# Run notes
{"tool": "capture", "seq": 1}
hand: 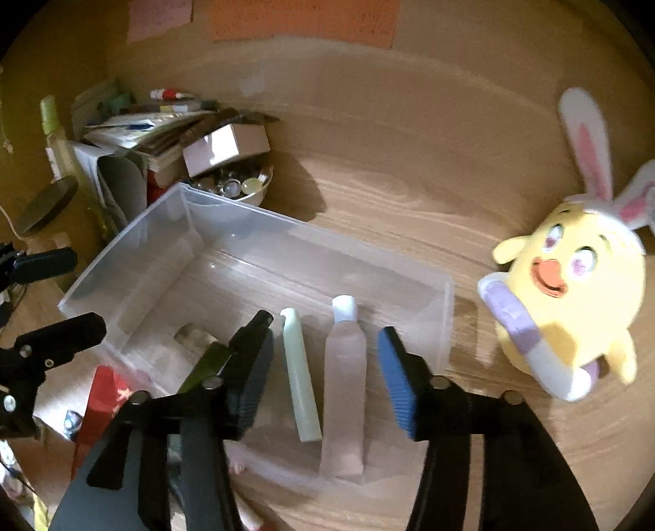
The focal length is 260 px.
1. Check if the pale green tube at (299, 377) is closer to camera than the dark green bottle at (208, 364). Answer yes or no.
no
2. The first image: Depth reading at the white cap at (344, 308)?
Roughly 0.212 meters from the viewpoint.
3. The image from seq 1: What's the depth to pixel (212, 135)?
0.213 meters or so.
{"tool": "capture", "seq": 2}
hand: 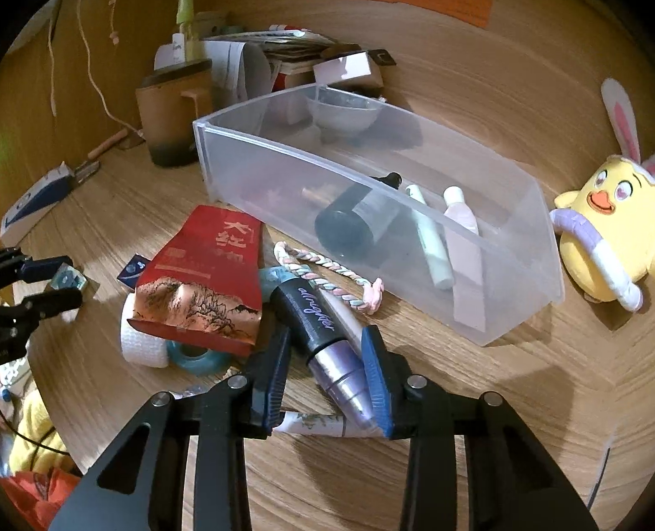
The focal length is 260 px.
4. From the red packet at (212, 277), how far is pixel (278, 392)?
Just about 0.060 meters.
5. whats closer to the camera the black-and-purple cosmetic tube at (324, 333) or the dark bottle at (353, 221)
the black-and-purple cosmetic tube
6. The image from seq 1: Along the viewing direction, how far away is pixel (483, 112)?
Roughly 0.178 meters.
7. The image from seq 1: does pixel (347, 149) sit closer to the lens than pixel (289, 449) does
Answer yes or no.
no
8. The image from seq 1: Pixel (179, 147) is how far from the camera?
0.226 meters.
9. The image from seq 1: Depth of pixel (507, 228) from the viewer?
Depth: 0.248 meters.
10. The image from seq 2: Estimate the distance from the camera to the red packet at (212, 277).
I'd estimate 0.108 meters.
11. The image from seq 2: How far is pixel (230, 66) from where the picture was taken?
Roughly 0.209 meters from the viewpoint.
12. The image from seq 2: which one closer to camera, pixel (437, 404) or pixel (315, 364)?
Pixel (437, 404) is nearer the lens.
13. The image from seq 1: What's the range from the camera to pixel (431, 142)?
0.222 meters.
